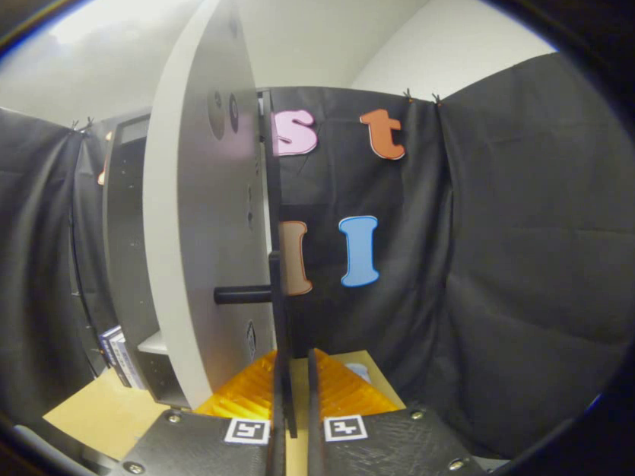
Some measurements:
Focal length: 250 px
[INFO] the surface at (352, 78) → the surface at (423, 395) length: 312 centimetres
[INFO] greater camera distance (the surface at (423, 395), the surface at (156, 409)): The surface at (423, 395)
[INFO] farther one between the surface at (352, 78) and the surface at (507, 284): The surface at (352, 78)
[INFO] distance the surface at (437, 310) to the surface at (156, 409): 127 centimetres
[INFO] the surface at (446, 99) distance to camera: 94 centimetres
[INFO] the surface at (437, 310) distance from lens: 107 centimetres
